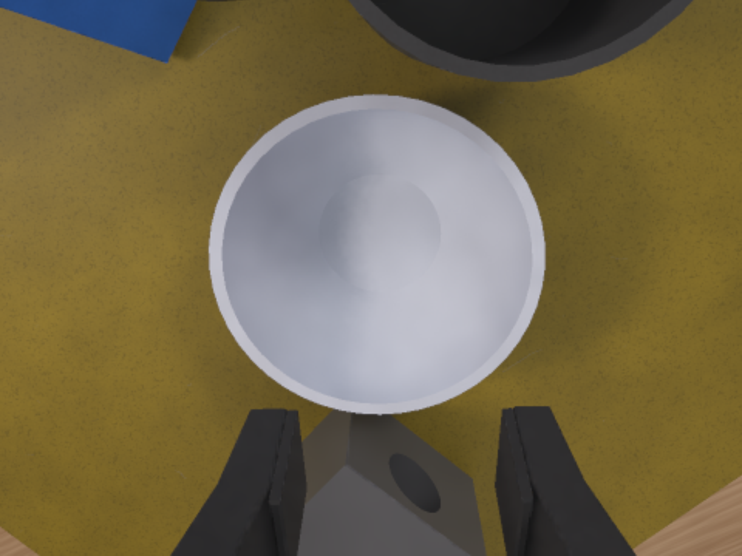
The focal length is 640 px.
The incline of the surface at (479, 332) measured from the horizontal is 65 degrees.
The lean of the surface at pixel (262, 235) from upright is 37 degrees.
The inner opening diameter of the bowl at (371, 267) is 9.3 cm.
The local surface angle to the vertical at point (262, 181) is 26 degrees.
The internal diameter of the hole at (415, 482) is 2.5 cm.
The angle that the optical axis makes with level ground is 70 degrees.
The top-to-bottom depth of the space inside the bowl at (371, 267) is 3.7 cm.
